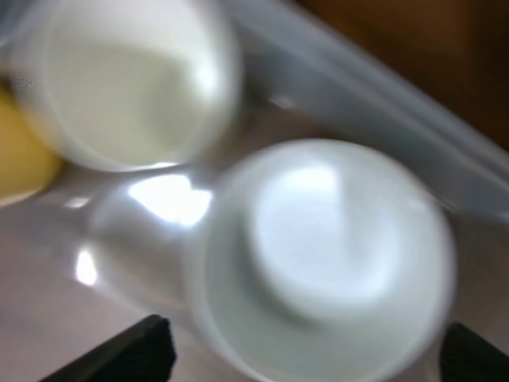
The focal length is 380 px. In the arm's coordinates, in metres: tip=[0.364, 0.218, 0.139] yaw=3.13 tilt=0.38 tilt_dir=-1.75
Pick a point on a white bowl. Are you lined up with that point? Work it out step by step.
White bowl: pixel (322, 265)
Where the gripper would land: (289, 261)
Offset right in the image ≈ 0.018 m
Offset up in the image ≈ -0.003 m
Image right, in the arm's axes = (cos(yaw), sin(yaw)) = (cos(3.13), sin(3.13)) = (-1.000, 0.012)
Image up, in the arm's axes = (-sin(yaw), cos(yaw)) = (-0.012, -1.000)
Move = offset right × image right + offset up × image up = 0.018 × (-1.000, 0.012) + (-0.003) × (-0.012, -1.000) = (-0.018, 0.003) m
Goal = tip + move = (0.364, 0.218) + (-0.018, 0.003) = (0.346, 0.221) m
Length of the move = √((-0.018)² + 0.003²) = 0.018 m
Lined up (within 0.02 m)? 0.018 < 0.02, so yes
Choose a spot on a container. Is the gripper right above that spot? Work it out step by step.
Container: pixel (75, 270)
Where the gripper would land: (289, 261)
Offset right in the image ≈ -0.134 m
Offset up in the image ≈ -0.012 m
Image right, in the arm's axes = (cos(yaw), sin(yaw)) = (cos(3.13), sin(3.13)) = (-1.000, 0.012)
Image up, in the arm's axes = (-sin(yaw), cos(yaw)) = (-0.012, -1.000)
Move = offset right × image right + offset up × image up = -0.134 × (-1.000, 0.012) + (-0.012) × (-0.012, -1.000) = (0.134, 0.010) m
Goal = tip + move = (0.364, 0.218) + (0.134, 0.010) = (0.498, 0.228) m
Length of the move = √(0.134² + 0.010²) = 0.134 m
Lined up (within 0.02 m)? 0.134 ≥ 0.02, so no
